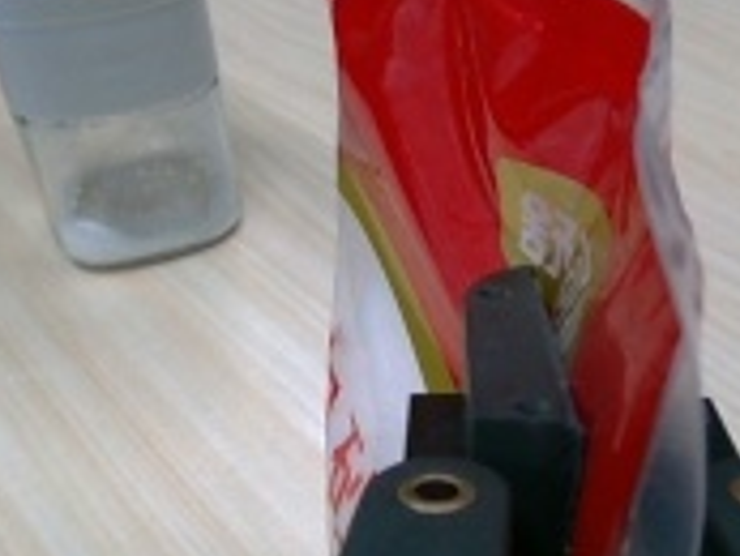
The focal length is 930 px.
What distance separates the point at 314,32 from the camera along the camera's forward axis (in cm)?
52.0

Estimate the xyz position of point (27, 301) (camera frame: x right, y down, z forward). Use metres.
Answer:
(-0.126, 0.009, 0.361)

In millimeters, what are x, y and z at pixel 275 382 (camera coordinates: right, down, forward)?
(-31, 36, 321)

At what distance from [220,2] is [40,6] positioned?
26.9cm

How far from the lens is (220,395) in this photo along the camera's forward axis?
31.8 cm

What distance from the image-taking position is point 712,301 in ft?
1.11

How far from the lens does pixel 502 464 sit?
0.08 metres

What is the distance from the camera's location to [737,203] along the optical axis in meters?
0.39

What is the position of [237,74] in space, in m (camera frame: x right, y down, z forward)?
(-0.066, -0.104, 0.487)

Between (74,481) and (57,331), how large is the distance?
0.07 meters

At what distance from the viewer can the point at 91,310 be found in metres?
0.35

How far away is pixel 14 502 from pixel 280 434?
0.263 ft

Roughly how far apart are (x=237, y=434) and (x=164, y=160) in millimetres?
108

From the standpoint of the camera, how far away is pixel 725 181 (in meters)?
0.40

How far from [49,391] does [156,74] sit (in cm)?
11.3

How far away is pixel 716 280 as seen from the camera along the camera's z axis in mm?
348

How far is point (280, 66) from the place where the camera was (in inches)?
19.42
